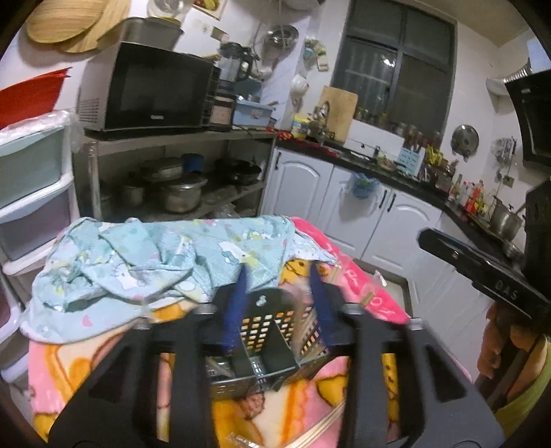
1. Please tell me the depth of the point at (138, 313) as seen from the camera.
0.277 metres.
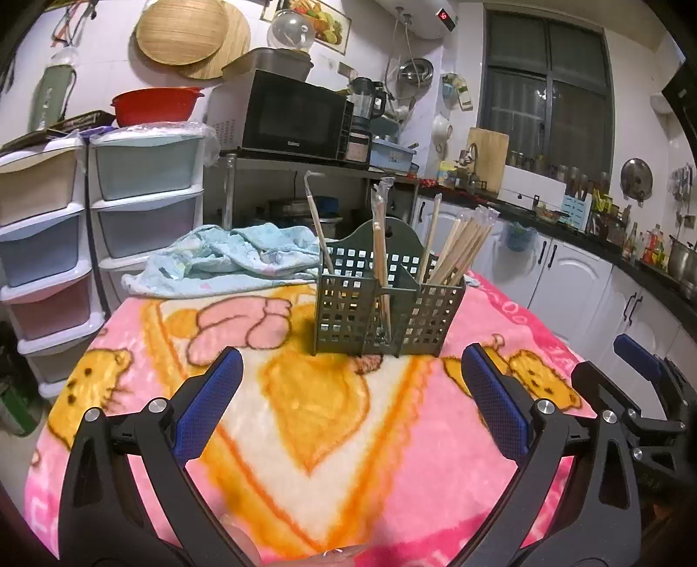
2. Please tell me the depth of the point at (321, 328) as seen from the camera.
0.306 metres.
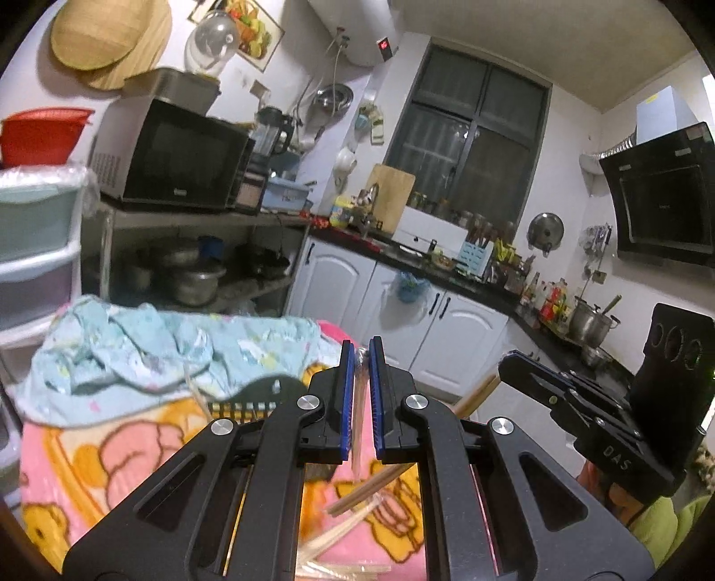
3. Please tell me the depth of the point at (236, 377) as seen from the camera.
0.433 metres.
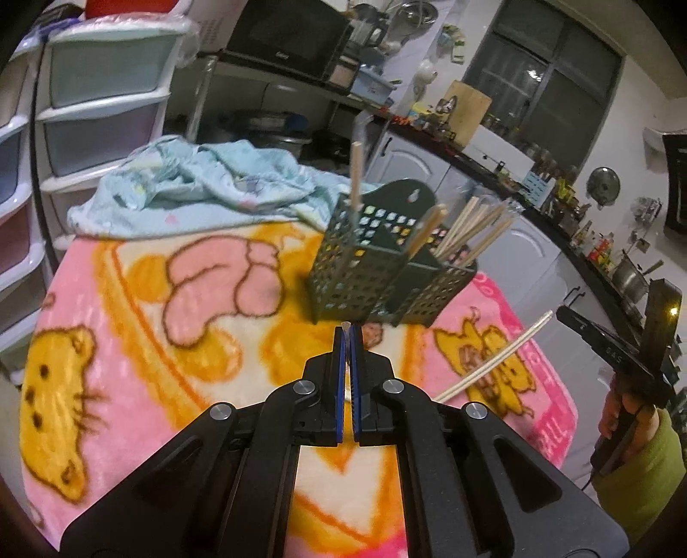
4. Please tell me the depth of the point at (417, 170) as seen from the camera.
1.380 metres.
